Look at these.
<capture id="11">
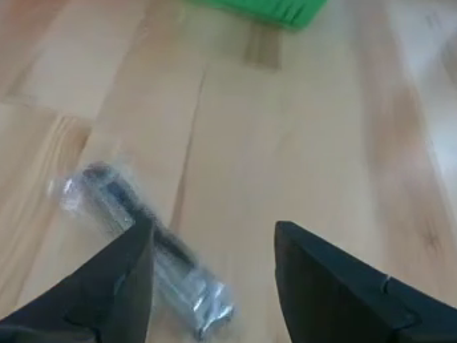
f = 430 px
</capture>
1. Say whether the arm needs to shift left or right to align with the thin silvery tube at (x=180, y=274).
Should be left.
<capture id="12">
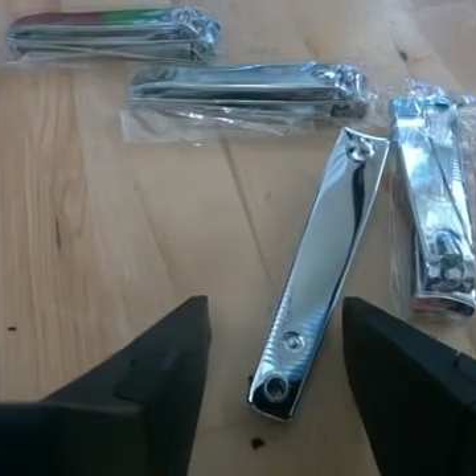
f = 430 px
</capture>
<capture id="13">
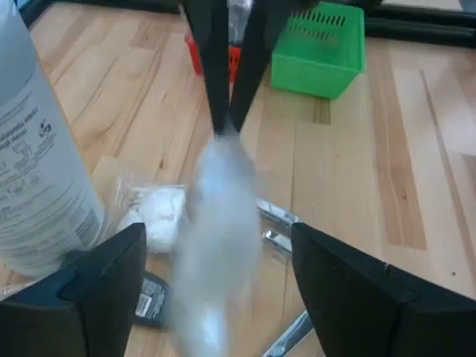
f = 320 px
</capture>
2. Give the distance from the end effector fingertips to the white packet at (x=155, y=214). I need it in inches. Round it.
I'd put it at 8 inches.
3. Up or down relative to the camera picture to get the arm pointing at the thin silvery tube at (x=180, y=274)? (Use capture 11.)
Shift down.
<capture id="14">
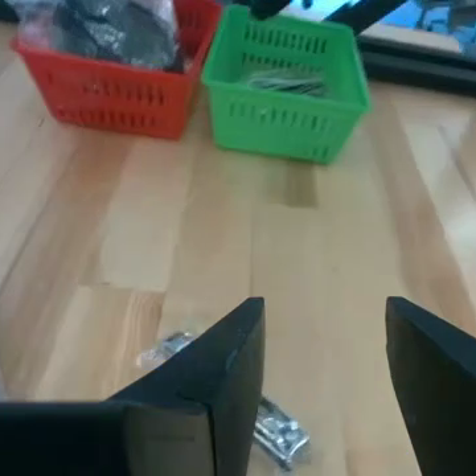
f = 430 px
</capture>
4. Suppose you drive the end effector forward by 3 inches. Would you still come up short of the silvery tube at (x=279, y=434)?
No
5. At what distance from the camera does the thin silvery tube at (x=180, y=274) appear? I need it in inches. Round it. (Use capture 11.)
Estimated at 6 inches.
